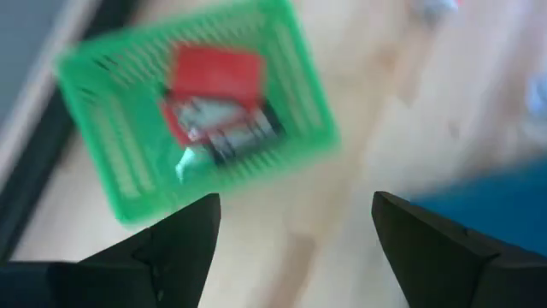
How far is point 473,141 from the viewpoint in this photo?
0.269 metres

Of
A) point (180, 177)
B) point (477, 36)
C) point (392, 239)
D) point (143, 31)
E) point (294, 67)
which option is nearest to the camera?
point (392, 239)

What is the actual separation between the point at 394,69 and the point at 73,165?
0.940 ft

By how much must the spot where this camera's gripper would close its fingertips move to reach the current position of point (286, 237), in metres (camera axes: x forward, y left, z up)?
(0.132, 0.000, -0.051)

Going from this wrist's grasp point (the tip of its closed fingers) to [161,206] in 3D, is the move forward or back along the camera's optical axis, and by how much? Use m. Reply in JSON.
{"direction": "forward", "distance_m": 0.071}

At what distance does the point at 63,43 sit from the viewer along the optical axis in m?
0.212

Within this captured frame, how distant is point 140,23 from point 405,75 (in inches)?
9.34

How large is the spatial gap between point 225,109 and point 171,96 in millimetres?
39

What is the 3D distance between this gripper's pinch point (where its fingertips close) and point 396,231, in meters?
0.036

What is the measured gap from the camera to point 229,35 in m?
0.204

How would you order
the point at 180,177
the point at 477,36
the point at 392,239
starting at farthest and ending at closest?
the point at 477,36, the point at 180,177, the point at 392,239

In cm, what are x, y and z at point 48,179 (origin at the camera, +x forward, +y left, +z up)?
(21.2, 17.6, -1.7)

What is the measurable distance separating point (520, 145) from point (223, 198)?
29.9 centimetres

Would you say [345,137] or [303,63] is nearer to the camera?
[303,63]

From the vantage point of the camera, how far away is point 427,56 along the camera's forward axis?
26.2 cm

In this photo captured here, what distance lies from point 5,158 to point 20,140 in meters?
0.017

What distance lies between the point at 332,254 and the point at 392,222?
171 millimetres

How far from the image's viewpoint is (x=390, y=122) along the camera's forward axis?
0.841 ft

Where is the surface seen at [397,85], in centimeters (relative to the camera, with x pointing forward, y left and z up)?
(25.8, -11.5, 6.7)

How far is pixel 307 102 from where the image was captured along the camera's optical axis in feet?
0.669

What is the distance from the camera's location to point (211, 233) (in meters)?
0.093

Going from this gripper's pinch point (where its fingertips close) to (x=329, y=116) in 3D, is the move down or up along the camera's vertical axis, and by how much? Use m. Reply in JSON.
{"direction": "up", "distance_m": 0.046}

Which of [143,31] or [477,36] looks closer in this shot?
[143,31]

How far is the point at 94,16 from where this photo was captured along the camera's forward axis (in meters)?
0.204

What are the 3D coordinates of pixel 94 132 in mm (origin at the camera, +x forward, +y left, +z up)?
(171, 113, 15)

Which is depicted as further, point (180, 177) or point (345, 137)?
point (345, 137)

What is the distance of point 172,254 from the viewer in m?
0.067
